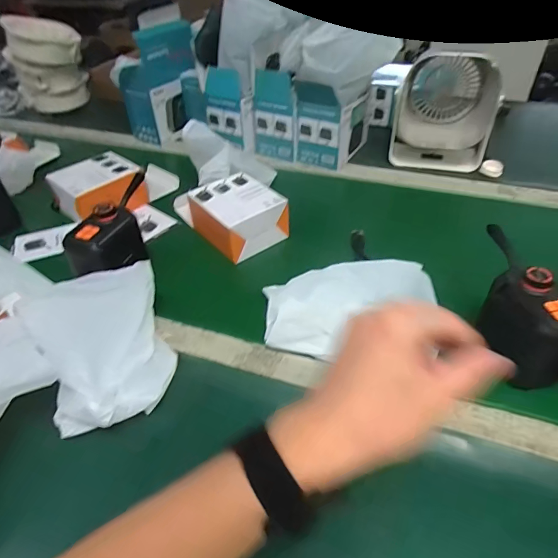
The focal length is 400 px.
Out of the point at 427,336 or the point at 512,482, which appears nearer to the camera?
the point at 427,336

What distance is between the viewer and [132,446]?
0.377 meters

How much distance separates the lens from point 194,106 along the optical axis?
837mm

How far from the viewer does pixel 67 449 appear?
0.355 m

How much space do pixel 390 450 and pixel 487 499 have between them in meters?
0.174

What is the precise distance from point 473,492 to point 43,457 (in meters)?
0.359

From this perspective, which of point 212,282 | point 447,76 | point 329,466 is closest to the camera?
point 329,466

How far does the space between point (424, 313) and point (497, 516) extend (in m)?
0.203

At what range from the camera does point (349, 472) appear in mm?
214

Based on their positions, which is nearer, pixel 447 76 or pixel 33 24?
pixel 447 76

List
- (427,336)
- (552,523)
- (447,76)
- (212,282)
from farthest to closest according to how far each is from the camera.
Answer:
(447,76)
(212,282)
(552,523)
(427,336)

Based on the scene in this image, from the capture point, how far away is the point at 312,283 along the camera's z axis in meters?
0.458

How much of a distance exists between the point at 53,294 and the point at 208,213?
0.729 ft

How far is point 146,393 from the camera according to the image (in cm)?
37.6

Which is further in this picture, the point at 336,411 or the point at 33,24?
the point at 33,24

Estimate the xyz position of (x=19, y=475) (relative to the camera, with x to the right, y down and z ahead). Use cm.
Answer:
(-21.5, 16.3, 33.5)

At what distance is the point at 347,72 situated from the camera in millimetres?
626

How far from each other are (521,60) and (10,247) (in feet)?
7.521

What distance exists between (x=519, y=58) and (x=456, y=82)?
5.390ft

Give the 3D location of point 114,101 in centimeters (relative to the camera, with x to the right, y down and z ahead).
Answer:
(-42.6, -46.2, 105.1)

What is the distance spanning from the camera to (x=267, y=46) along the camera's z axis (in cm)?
68.6

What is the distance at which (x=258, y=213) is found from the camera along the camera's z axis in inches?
21.11

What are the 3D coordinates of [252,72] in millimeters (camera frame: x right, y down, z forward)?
(-46, -353, 693)
